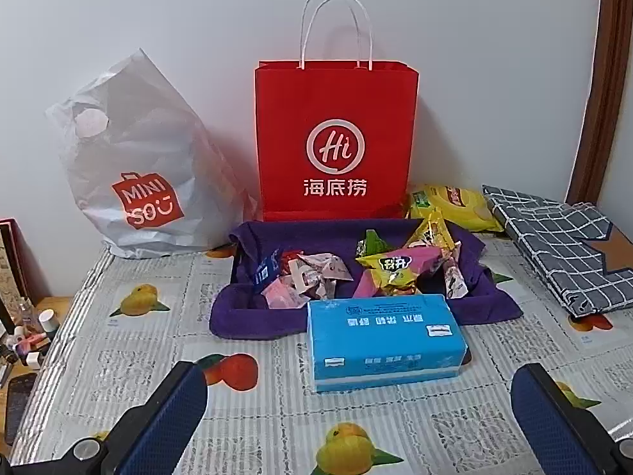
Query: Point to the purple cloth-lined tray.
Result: column 243, row 318
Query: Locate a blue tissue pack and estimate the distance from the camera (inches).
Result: column 382, row 340, 14.9 inches
